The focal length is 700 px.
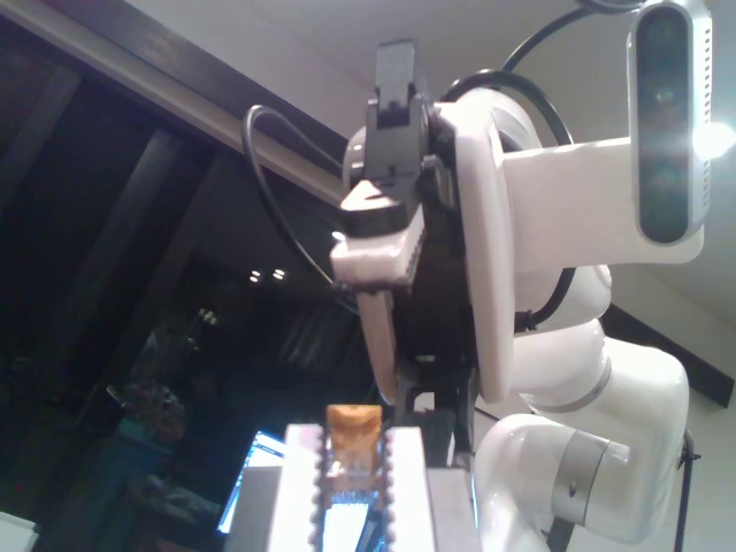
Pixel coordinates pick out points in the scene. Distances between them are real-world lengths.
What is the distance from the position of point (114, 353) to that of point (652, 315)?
2162mm

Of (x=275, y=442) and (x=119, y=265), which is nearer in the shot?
(x=275, y=442)

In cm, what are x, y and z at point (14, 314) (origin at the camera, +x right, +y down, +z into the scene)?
(-114.7, 10.7, 228.7)

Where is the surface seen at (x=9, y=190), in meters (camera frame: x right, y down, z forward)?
(-1.154, -0.293, 2.271)

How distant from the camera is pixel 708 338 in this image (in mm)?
3107

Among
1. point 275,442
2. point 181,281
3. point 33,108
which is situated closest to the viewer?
point 275,442

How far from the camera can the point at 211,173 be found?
8.491 feet

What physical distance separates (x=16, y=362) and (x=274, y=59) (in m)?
1.333

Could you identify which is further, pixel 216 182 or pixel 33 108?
pixel 216 182

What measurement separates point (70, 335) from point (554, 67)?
5.779 ft

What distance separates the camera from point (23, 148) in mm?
2288

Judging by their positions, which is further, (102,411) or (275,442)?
(102,411)

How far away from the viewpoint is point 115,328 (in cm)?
242.9

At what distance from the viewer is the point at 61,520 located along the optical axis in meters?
2.294

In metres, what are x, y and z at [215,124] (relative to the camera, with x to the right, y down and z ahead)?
(-0.537, -0.547, 2.459)

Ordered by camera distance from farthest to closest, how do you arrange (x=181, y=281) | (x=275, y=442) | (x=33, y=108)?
(x=181, y=281) → (x=33, y=108) → (x=275, y=442)

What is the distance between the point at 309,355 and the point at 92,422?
2.650 feet

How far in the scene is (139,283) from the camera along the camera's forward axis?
2474 millimetres

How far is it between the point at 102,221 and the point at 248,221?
1.696 feet

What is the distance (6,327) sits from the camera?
7.464 feet

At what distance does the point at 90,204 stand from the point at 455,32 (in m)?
1.333

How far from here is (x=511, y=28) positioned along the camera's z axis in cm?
205.7

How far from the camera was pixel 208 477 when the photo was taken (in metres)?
2.506
